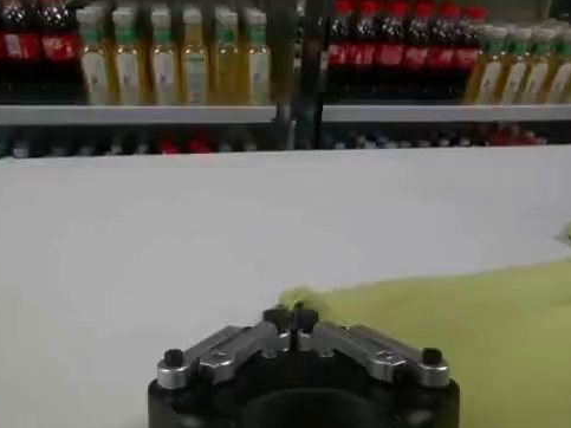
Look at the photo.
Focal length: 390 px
Please tell me the depth of the shirt seen at (503, 339) as seen from the camera. Use centimeters.
Answer: 22.6 cm.
Estimate how far from the lens point (224, 322) is. Use centimeters.
Answer: 21.8 cm.
Guess how far point (124, 168) is from the lens. Use centimeters.
Answer: 39.5 cm.
Pick the farther one: point (298, 218) or point (253, 51).
Answer: Point (253, 51).
